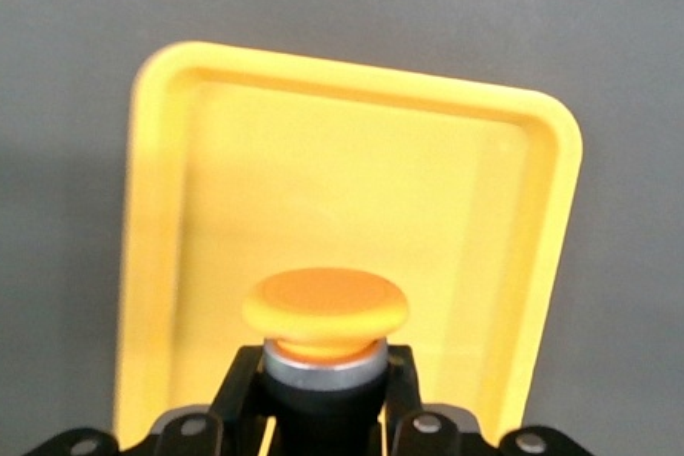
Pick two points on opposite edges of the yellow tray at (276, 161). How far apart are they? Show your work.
Real size ≈ 26.6 cm
Edges: (125, 241), (555, 267)
Size in the image = √((555 - 125)² + (267 - 241)²) = 431 px
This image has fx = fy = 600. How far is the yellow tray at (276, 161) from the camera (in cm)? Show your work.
Distance = focal length × real size / size in the image = 600 × 26.6 / 431 = 37.0 cm
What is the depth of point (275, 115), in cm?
37.4
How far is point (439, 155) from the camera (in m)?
0.381
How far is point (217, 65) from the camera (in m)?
0.342
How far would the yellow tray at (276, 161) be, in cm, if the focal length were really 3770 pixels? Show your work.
Distance = focal length × real size / size in the image = 3770 × 26.6 / 431 = 232.7 cm
